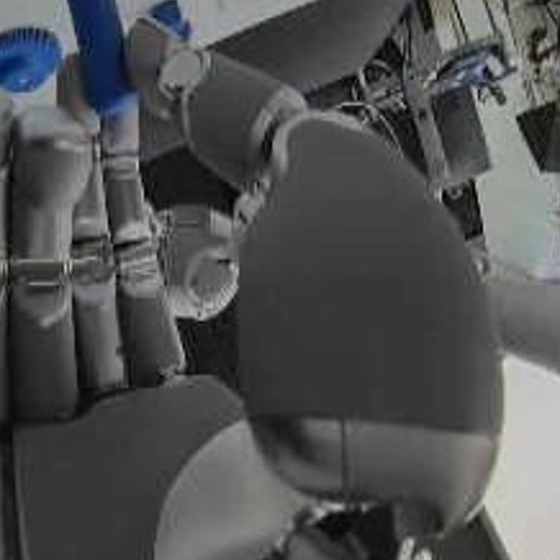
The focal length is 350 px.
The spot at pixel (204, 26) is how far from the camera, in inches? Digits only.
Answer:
10.4
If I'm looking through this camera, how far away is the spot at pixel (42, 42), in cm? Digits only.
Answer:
16.4
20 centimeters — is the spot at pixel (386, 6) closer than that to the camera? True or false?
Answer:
false
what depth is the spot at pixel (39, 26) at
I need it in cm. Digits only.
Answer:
16.0
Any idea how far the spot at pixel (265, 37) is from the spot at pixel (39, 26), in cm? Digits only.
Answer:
25.6
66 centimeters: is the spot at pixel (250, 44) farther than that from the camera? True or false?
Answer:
false
